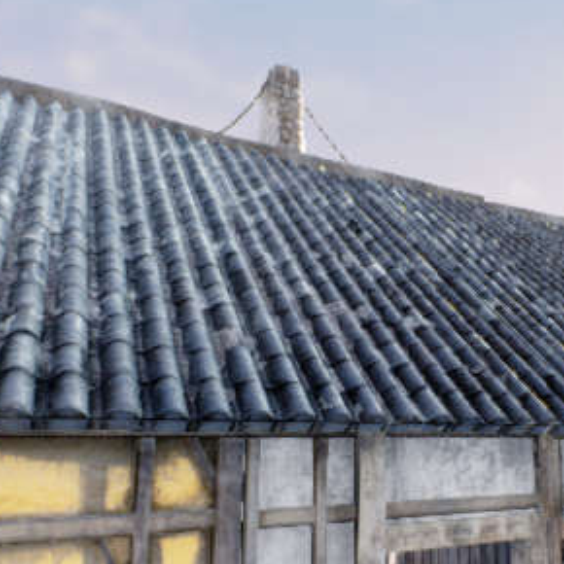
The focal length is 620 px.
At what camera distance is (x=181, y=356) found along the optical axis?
3070 mm

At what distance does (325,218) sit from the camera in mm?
5651

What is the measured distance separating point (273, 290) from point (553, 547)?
2452 mm

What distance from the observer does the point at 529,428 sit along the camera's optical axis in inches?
129

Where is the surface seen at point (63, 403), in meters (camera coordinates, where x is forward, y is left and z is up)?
(2.51, 0.79, -0.47)

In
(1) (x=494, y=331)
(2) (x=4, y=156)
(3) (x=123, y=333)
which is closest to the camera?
(3) (x=123, y=333)

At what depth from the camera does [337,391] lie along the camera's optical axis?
9.91 feet

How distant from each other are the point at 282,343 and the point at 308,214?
7.71 feet

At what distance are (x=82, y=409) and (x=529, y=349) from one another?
9.72 ft

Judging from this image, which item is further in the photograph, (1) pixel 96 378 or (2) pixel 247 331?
(2) pixel 247 331

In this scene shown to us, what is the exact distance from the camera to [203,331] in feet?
10.5

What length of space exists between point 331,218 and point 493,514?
2.91 metres

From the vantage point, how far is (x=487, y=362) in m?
3.79

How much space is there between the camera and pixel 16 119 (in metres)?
5.69

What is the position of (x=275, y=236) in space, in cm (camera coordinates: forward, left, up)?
(471, 2, 32)

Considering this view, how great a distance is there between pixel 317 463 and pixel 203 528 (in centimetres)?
67

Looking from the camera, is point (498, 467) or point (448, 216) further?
point (448, 216)

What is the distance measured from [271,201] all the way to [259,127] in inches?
235

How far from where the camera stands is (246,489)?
3257 mm

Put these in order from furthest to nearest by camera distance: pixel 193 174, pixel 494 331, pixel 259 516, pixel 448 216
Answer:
pixel 448 216 > pixel 193 174 > pixel 494 331 > pixel 259 516

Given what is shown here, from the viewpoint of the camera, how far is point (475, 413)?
3.14m

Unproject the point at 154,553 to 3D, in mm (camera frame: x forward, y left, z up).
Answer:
(3075, 591, -1310)

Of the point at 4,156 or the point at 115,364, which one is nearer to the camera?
the point at 115,364
